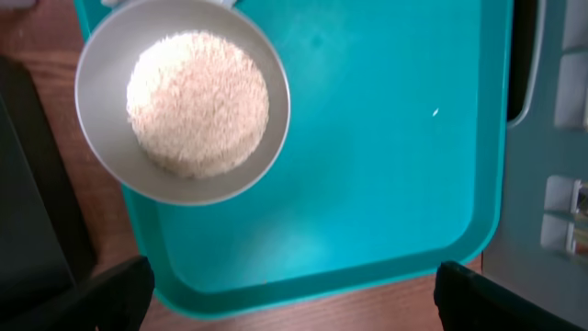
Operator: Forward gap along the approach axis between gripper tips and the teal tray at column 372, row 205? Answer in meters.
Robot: About 0.146 m
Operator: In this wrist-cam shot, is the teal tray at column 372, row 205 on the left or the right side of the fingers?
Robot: Right
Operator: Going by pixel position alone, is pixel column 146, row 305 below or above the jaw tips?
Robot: Below
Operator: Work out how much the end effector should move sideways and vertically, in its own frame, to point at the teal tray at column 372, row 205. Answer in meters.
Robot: Right 0.067 m, then down 0.071 m
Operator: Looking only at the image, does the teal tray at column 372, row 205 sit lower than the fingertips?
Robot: No
